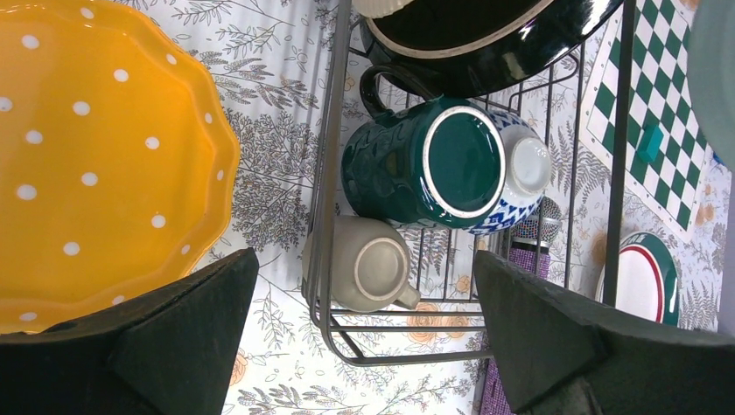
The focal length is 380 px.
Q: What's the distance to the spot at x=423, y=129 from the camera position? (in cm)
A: 21.7 centimeters.
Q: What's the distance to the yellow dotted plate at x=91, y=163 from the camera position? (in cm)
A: 22.4 centimeters.
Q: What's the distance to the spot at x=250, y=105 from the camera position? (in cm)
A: 27.8 centimeters.
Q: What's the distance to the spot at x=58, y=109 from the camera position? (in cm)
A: 21.7 centimeters.
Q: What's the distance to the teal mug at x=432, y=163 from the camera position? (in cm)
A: 22.0 centimeters.
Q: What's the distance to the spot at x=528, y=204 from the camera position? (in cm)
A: 31.2 centimeters.
